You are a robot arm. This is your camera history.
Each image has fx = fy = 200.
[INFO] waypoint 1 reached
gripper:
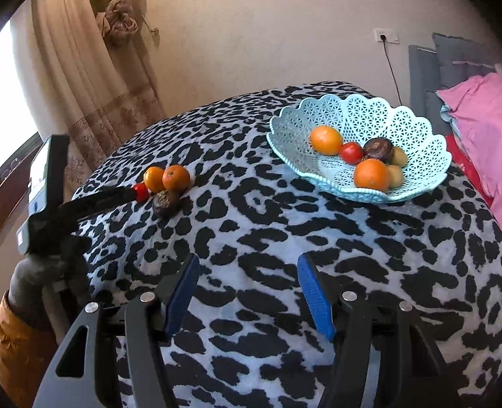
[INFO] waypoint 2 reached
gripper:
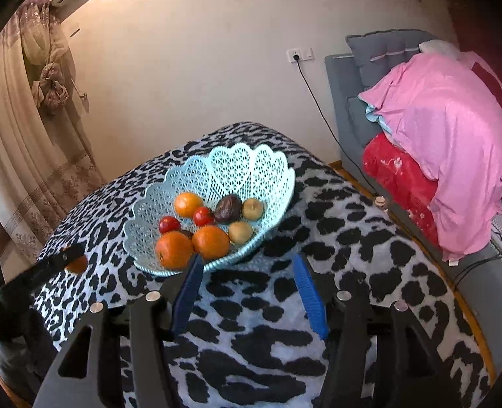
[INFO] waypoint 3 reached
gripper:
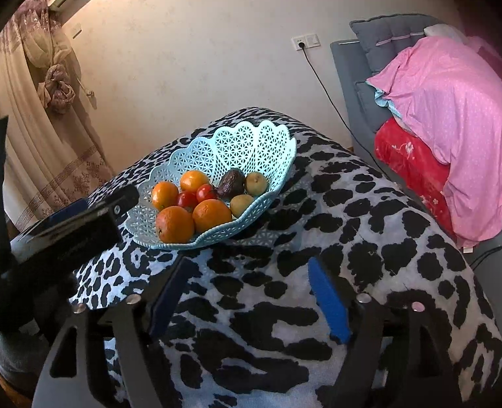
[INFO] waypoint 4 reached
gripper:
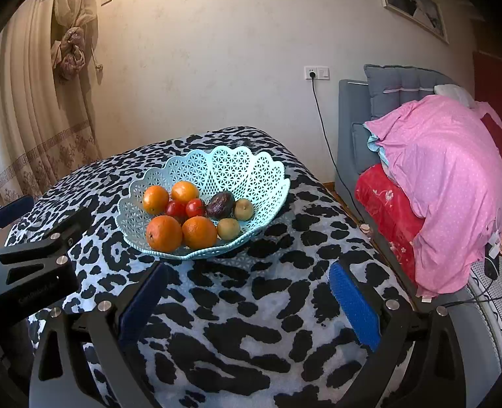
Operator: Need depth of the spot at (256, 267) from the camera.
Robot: 19.8 cm
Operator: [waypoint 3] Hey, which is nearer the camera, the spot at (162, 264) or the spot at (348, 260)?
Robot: the spot at (348, 260)
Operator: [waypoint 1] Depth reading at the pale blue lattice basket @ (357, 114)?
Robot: 25.5 cm
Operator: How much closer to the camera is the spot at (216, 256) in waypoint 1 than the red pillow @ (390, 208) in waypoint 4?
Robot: 68.7 cm
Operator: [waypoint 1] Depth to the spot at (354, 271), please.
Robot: 14.0 cm
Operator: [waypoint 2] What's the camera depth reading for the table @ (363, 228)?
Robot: 18.8 cm
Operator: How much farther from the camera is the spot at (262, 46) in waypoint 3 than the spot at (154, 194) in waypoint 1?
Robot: 64.1 cm
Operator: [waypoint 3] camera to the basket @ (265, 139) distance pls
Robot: 26.3 cm
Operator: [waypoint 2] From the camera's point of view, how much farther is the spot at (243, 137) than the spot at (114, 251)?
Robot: 18.5 cm
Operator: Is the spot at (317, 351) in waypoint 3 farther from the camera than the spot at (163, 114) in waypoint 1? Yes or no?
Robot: no
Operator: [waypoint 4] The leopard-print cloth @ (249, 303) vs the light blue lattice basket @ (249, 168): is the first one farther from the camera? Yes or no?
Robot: no
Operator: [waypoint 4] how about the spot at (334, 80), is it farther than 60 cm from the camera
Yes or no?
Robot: yes
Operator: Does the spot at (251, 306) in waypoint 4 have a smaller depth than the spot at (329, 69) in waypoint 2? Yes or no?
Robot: yes
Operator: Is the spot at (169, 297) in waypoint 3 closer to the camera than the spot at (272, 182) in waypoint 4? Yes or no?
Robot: yes
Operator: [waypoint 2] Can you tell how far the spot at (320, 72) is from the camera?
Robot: 107.4 cm
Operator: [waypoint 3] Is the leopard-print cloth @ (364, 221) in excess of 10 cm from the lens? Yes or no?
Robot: yes
